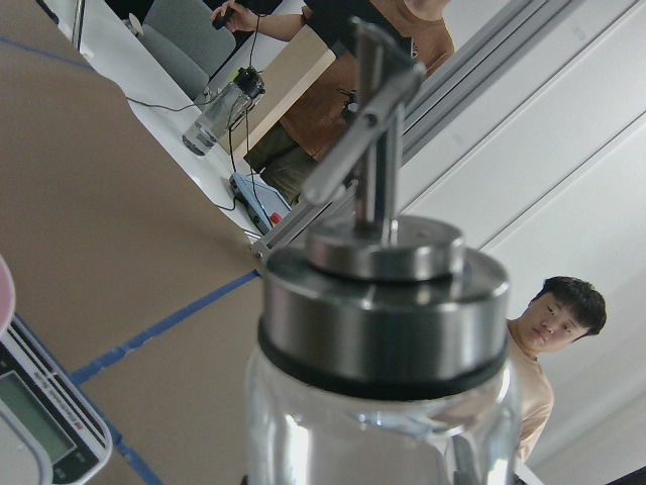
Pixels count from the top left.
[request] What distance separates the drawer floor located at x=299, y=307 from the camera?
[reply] Not in view
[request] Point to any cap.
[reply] x=384, y=304
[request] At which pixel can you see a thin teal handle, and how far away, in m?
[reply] Not in the image
